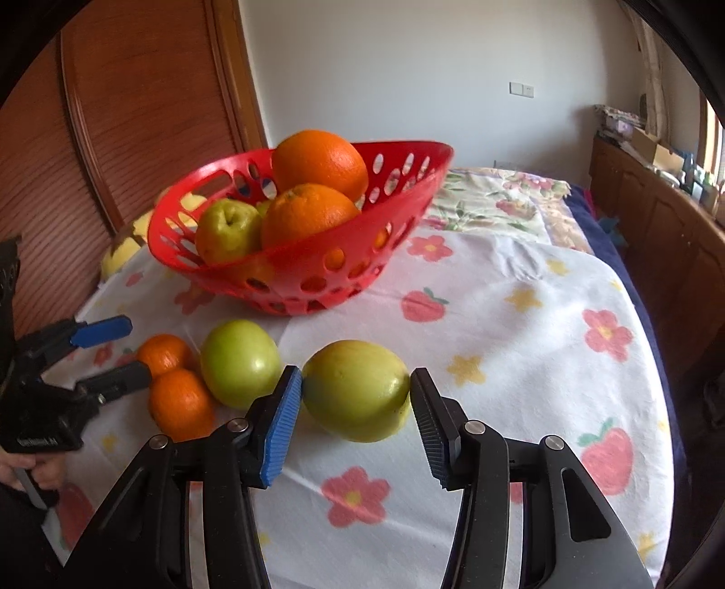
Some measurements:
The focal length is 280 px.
> What's the distance to the floral quilt at pixel (499, 200) from the camera position (meters)? Number only. Not visible? Then just say "missing".
0.888
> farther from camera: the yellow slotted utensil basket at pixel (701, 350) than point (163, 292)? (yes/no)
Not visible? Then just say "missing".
missing
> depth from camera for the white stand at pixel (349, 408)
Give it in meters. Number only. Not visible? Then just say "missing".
missing
> Where in the image can you see a green apple? Not visible? Then just say "missing".
(240, 363)
> Check whether the camera can see a red perforated basket. (yes/no)
Yes.
